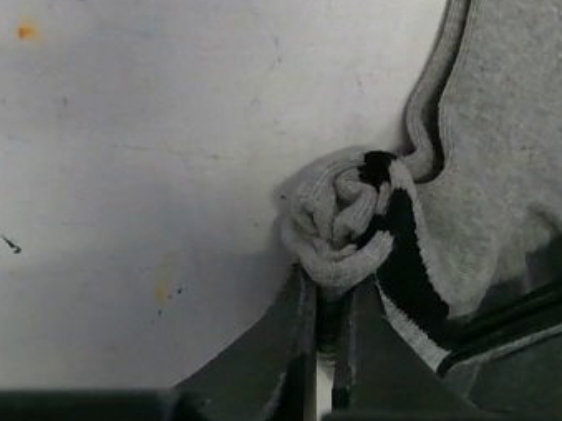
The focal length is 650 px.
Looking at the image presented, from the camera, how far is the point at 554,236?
0.646 feet

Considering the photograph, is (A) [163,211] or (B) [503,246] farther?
(B) [503,246]

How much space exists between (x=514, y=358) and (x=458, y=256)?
3.0cm

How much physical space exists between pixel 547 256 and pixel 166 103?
0.421 feet

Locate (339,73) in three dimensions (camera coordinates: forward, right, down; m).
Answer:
(0.155, 0.014, -0.033)

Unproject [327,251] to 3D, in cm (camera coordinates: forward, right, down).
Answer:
(14.5, 1.1, 0.9)

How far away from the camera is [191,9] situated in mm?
132

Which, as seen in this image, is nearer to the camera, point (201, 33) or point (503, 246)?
point (201, 33)

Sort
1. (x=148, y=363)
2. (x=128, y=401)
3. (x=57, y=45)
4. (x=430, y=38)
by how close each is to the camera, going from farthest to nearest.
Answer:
(x=430, y=38) → (x=148, y=363) → (x=57, y=45) → (x=128, y=401)

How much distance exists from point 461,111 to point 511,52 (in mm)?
26

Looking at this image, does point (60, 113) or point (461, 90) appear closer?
point (60, 113)

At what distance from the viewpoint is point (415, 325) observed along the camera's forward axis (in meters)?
0.158

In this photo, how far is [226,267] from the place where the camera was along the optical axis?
0.496 feet

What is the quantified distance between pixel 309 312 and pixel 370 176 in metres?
0.050

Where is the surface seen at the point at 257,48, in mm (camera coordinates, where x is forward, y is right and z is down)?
(142, -5, -35)

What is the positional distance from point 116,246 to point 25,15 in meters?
0.046

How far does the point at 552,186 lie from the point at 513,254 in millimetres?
27

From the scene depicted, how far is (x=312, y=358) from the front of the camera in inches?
3.61

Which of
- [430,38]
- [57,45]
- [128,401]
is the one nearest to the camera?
[128,401]

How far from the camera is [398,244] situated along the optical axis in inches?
5.85

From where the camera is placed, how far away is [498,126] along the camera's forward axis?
0.179m

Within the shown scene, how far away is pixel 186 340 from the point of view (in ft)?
0.492

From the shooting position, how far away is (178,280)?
5.72 inches
